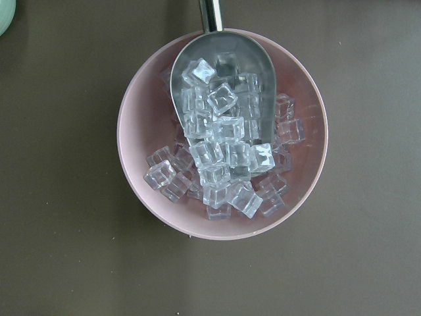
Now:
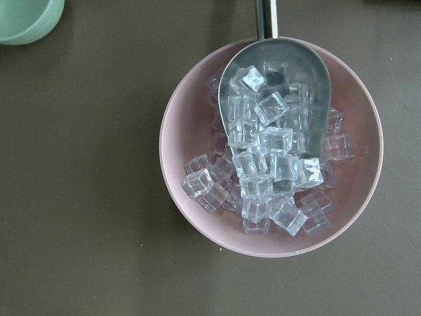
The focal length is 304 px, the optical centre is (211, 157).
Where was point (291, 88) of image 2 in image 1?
[240, 78]
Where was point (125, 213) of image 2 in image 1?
[95, 208]
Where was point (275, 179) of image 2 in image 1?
[230, 166]
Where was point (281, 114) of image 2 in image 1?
[233, 104]
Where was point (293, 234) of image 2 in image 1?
[250, 216]
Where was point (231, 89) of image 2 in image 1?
[185, 81]
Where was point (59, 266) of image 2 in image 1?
[34, 265]
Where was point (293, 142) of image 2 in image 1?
[245, 130]
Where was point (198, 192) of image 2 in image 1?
[161, 183]
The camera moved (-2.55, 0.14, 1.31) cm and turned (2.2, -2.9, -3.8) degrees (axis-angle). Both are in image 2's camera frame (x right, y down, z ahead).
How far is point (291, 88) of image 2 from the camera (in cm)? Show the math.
Same point in image 1: (240, 78)
Lens distortion: small
With the camera's turn undone = (240, 78) rotated by (-2.2, 2.9, 3.8) degrees = (260, 92)
Shift in x = 260 - 291 = -31 px
Pixels from centre = 260 - 211 = 49 px
Depth = (focal length * move right - pixels from centre * move ahead) / shift = (304 * (-2.55) - 49 * 1.31) / (-31) = (-775.2 - 64.19) / (-31) = -839.39 / (-31) = 27.1 cm
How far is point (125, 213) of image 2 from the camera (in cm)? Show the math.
Same point in image 1: (95, 208)
Lens distortion: small
With the camera's turn undone = (95, 208) rotated by (-2.2, 2.9, 3.8) degrees = (108, 212)
Shift in x = 108 - 125 = -17 px
Pixels from centre = 108 - 211 = -103 px
Depth = (focal length * move right - pixels from centre * move ahead) / shift = (304 * (-2.55) - (-103) * 1.31) / (-17) = (-775.2 - (-134.93)) / (-17) = -640.27 / (-17) = 37.7 cm
